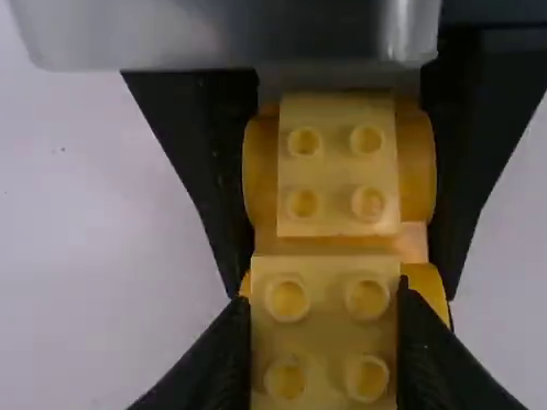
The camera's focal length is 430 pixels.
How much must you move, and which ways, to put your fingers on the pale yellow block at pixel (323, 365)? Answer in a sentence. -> Move 1 mm left, 3 mm down and 10 mm back.
